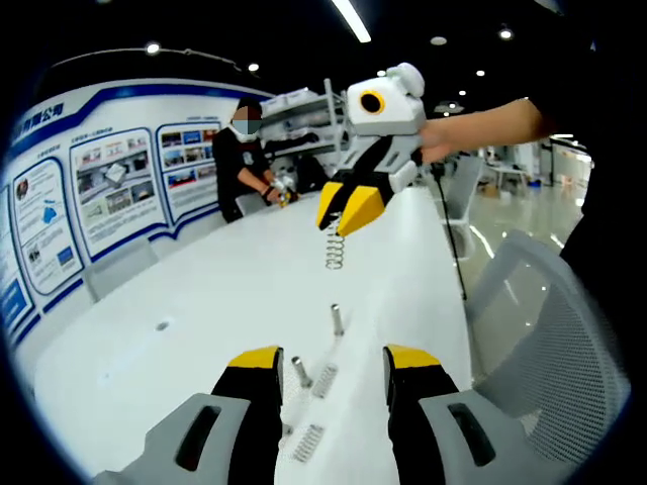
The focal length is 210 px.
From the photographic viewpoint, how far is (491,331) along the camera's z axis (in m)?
0.237

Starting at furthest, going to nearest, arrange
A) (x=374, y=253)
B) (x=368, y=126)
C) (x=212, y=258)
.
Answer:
1. (x=212, y=258)
2. (x=374, y=253)
3. (x=368, y=126)

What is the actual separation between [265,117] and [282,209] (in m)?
1.820

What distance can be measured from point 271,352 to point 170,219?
7.782ft

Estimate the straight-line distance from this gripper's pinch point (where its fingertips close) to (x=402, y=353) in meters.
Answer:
0.043

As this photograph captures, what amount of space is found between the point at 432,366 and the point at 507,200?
471.0 cm

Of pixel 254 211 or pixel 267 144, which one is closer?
pixel 254 211

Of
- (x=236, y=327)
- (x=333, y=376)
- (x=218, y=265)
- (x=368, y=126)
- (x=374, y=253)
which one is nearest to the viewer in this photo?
(x=368, y=126)

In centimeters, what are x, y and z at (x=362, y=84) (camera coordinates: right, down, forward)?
(3.4, -16.7, 17.1)

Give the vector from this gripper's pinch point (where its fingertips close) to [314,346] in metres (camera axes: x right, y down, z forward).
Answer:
(-0.026, 0.096, 0.196)

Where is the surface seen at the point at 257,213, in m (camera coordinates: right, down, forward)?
(-0.499, -0.236, 1.421)

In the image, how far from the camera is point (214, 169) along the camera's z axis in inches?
88.14

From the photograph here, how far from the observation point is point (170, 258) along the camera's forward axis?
82.9cm

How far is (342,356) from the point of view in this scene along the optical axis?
0.935ft

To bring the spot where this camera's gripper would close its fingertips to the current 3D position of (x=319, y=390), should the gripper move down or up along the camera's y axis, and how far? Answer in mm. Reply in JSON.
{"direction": "down", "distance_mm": 127}

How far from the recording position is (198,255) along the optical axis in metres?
0.799

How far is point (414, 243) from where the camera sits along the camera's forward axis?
1.984 ft

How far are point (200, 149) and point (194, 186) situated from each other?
1.547 feet

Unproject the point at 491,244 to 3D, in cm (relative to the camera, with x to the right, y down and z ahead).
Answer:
(165.3, -3.6, 171.8)

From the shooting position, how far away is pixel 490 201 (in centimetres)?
312.4

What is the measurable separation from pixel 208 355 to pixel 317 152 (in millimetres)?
2610

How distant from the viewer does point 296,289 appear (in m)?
0.473

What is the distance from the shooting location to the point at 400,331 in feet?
1.012

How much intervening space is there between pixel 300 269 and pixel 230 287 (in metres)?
0.194

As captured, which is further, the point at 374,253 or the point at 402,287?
the point at 374,253

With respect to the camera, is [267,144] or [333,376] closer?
[333,376]

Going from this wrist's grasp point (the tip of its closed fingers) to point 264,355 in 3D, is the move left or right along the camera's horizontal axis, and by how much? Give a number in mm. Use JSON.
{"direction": "left", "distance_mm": 35}
